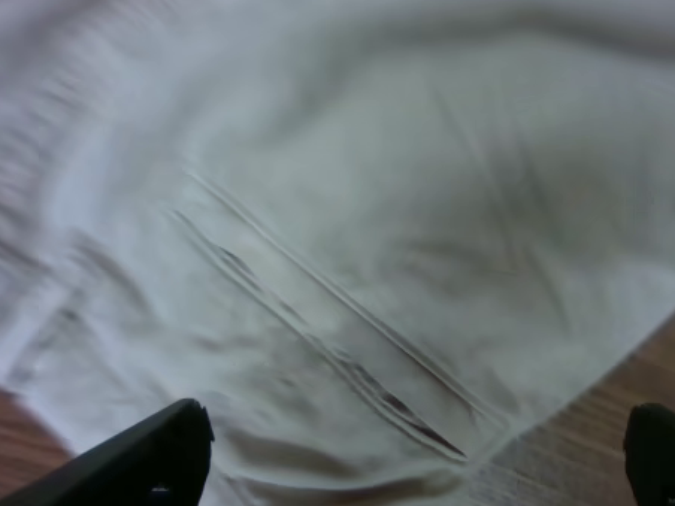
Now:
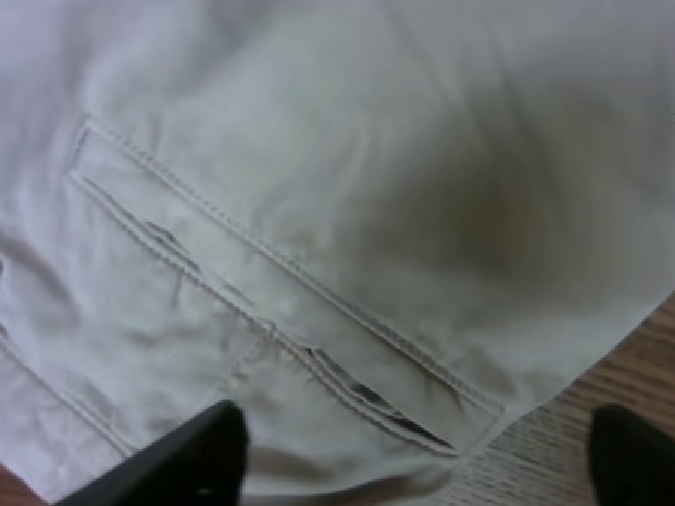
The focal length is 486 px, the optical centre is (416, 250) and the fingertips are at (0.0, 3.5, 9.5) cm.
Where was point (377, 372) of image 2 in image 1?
[404, 385]
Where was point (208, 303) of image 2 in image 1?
[265, 318]
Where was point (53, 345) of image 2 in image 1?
[130, 347]
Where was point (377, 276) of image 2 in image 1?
[410, 306]
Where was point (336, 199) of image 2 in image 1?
[382, 240]
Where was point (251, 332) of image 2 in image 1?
[299, 345]
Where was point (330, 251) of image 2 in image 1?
[373, 283]
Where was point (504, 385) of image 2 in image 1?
[510, 403]
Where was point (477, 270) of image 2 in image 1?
[491, 304]
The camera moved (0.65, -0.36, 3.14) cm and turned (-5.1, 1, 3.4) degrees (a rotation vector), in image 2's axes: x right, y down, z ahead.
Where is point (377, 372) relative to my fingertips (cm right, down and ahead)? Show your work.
Match in image 1: (404, 385)
Lens distortion: small
Without the rotation = (404, 385) rotated by (5.1, -1, -3.4) degrees = (402, 340)
Disparity in y = 340 - 372 = -32 px
Pixels from centre = 340 - 250 = 90 px
Depth = (focal length * move down - pixels from centre * move ahead) / disparity = (486 * (-0.36) - 90 * 3.14) / (-32) = (-174.96 - 282.6) / (-32) = -457.56 / (-32) = 14.3 cm
Right of the camera = (x - centre x) * depth / focal length = (377 - 416) * 14.3 / 486 = -1.1 cm
Down from the camera = (y - centre y) * depth / focal length = (372 - 250) * 14.3 / 486 = 3.6 cm
Offset = (right, down, depth) - fingertips = (-1.1, 3.6, 14.3) - (0.0, 3.5, 9.5) = (-1.1, 0.1, 4.8) cm
Is that point where the fingertips would close? no
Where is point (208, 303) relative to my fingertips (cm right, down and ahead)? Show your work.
Match in image 1: (265, 318)
Lens distortion: small
Without the rotation = (265, 318) rotated by (5.1, -1, -3.4) degrees = (260, 284)
Disparity in x = 260 - 208 = 52 px
Pixels from centre = 260 - 416 = -156 px
Depth = (focal length * move right - pixels from centre * move ahead) / disparity = (486 * 0.65 - (-156) * 3.14) / 52 = (315.9 - (-489.84)) / 52 = 805.74 / 52 = 15.5 cm
Right of the camera = (x - centre x) * depth / focal length = (208 - 416) * 15.5 / 486 = -6.6 cm
Down from the camera = (y - centre y) * depth / focal length = (303 - 250) * 15.5 / 486 = 1.7 cm
Offset = (right, down, depth) - fingertips = (-6.6, 1.7, 15.5) - (0.0, 3.5, 9.5) = (-6.6, -1.8, 6.0) cm
Is that point where the fingertips would close? no
